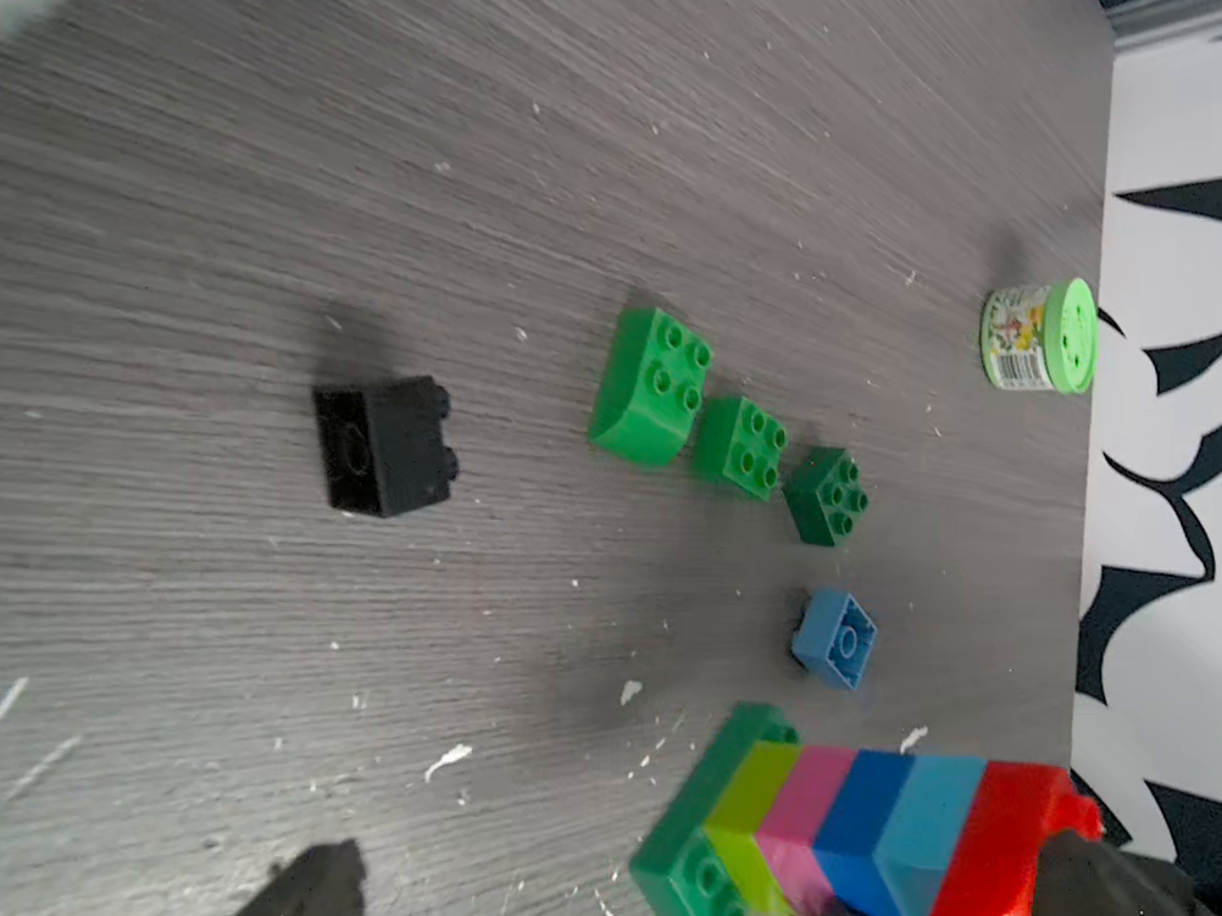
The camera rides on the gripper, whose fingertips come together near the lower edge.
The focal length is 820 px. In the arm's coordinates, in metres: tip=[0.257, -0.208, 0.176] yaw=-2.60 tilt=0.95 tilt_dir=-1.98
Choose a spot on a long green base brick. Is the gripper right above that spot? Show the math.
Long green base brick: pixel (687, 886)
Spot straight below the gripper: (202, 663)
Error right in the picture ≈ 0.103 m
Error up in the picture ≈ -0.067 m
Picture right, in the arm's axes = (cos(yaw), sin(yaw)) = (cos(-2.60), sin(-2.60)) = (-0.857, -0.516)
Picture up, in the arm's axes = (-sin(yaw), cos(yaw)) = (0.516, -0.857)
Move = error right × picture right + error up × picture up = 0.103 × (-0.857, -0.516) + (-0.067) × (0.516, -0.857) = (-0.123, 0.004) m
Target = tip + move = (0.257, -0.208) + (-0.123, 0.004) = (0.134, -0.204) m
Length of the move = √((-0.123)² + 0.004²) = 0.123 m
Lined up (within 0.02 m)? 0.123 ≥ 0.02, so no
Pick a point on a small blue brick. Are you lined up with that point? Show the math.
Small blue brick: pixel (833, 636)
Spot straight below the gripper: (202, 663)
Error right in the picture ≈ 0.248 m
Error up in the picture ≈ -0.029 m (measured parallel to the ground, though from here the point appears above the landing spot)
Picture right, in the arm's axes = (cos(yaw), sin(yaw)) = (cos(-2.60), sin(-2.60)) = (-0.857, -0.516)
Picture up, in the arm's axes = (-sin(yaw), cos(yaw)) = (0.516, -0.857)
Move = error right × picture right + error up × picture up = 0.248 × (-0.857, -0.516) + (-0.029) × (0.516, -0.857) = (-0.228, -0.103) m
Target = tip + move = (0.257, -0.208) + (-0.228, -0.103) = (0.029, -0.311) m
Length of the move = √((-0.228)² + (-0.103)²) = 0.250 m
Lined up (within 0.02 m)? 0.250 ≥ 0.02, so no
